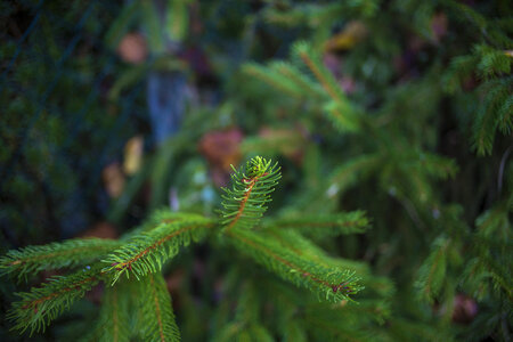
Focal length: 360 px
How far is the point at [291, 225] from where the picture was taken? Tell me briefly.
The depth at the point at [291, 225] is 12.7 inches.
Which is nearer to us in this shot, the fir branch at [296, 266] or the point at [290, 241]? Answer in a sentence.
Between the point at [290, 241] and the fir branch at [296, 266], the nearer to the camera turns out to be the fir branch at [296, 266].
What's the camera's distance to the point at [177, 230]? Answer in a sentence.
Judging by eye, the point at [177, 230] is 9.9 inches from the camera.
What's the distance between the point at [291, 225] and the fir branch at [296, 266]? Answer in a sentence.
The actual distance between the point at [291, 225] and the fir branch at [296, 266] is close to 3.1 inches.
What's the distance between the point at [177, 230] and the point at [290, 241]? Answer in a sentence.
Going straight from the point at [177, 230] to the point at [290, 241] covers 3.9 inches.
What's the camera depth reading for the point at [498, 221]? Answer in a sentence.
Measured from the camera, the point at [498, 221] is 12.3 inches away.
